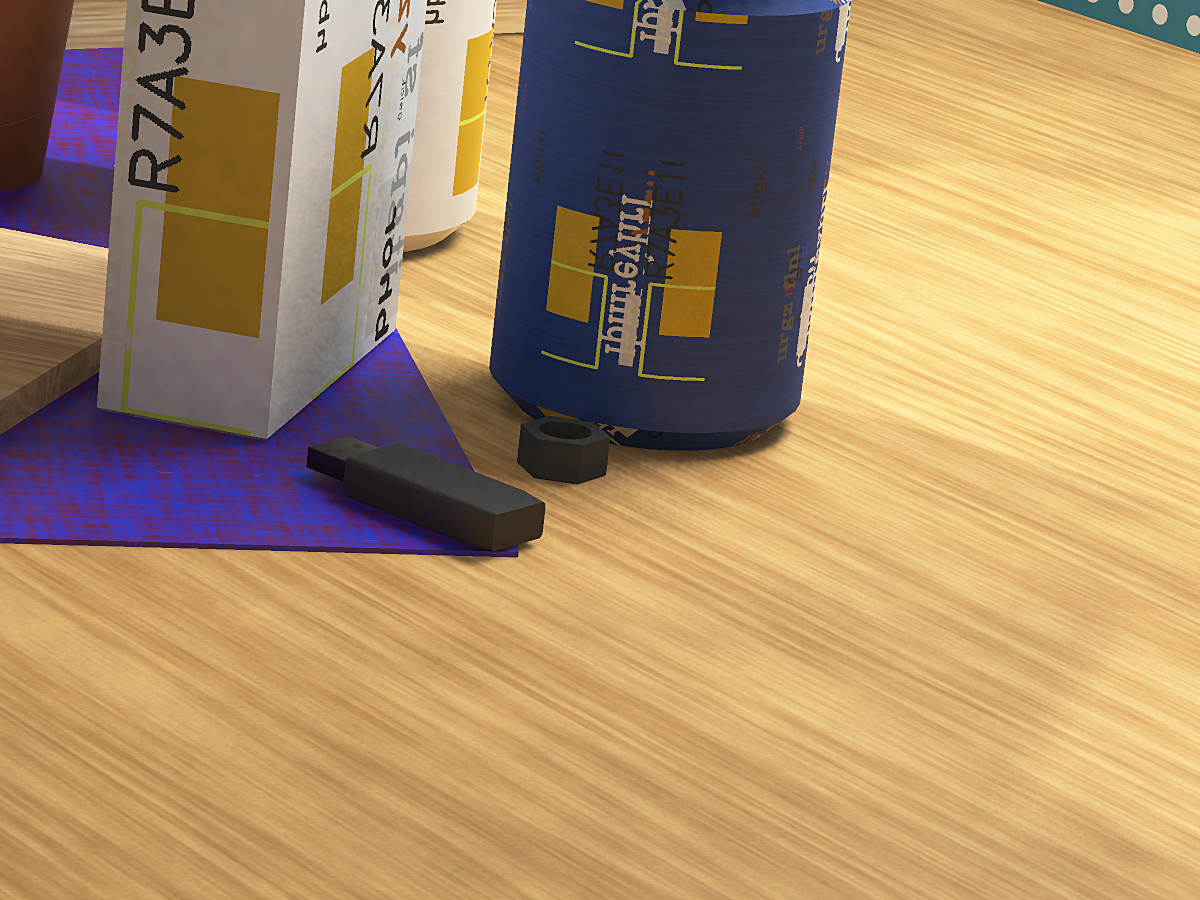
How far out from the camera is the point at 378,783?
72.7 centimetres

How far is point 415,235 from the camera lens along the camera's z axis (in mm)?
1021

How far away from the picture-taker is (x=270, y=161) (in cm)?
86.7

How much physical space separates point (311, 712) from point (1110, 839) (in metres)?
0.14

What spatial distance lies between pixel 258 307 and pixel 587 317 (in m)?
0.07

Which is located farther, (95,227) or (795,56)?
(95,227)

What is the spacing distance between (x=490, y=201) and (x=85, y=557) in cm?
29.0

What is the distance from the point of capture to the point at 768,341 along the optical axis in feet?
2.98

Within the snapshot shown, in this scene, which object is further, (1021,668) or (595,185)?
(595,185)

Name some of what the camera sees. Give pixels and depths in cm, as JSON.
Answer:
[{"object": "nut", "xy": [563, 450], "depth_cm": 88.2}]

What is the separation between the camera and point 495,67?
3.997 feet

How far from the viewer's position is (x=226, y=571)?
81.5 centimetres

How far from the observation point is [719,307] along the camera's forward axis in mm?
897

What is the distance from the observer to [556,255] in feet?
2.95

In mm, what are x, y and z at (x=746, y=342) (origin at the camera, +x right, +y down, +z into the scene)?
(30, -22, 903)

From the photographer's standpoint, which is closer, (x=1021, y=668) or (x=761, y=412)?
(x=1021, y=668)

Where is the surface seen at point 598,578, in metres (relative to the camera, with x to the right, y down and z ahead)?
(0.000, 0.024, 0.833)

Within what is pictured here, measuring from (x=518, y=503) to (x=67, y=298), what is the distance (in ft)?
0.48
